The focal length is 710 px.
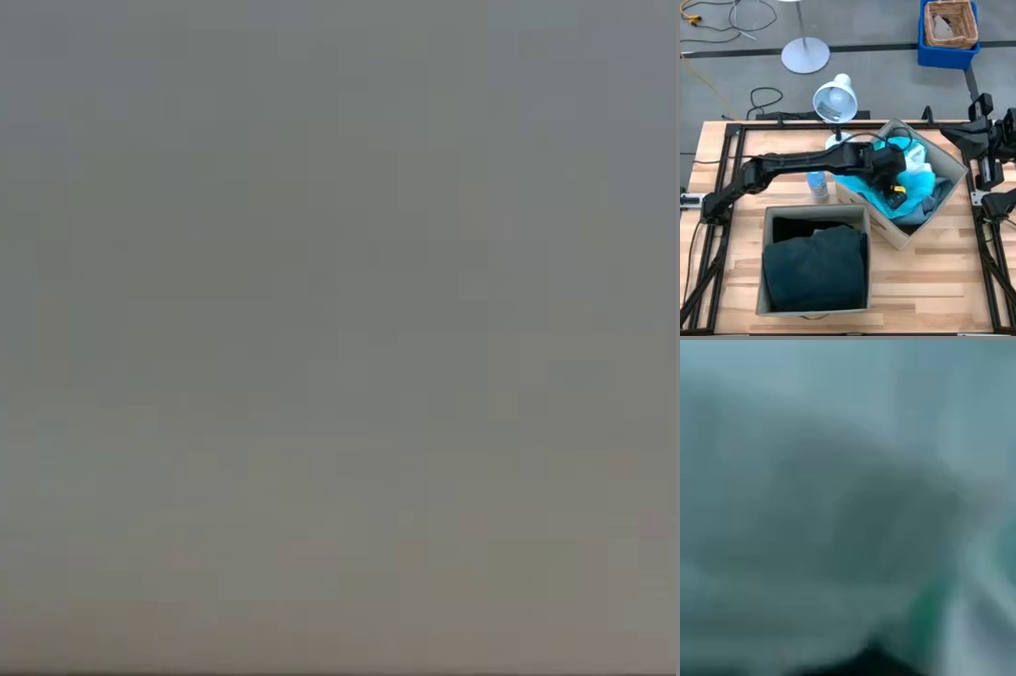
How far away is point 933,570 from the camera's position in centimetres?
9.7

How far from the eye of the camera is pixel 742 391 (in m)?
0.085

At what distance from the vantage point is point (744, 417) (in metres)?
0.084

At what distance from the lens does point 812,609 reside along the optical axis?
90 millimetres

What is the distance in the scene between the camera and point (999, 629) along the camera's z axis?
106 millimetres

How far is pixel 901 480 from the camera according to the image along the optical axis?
93 millimetres
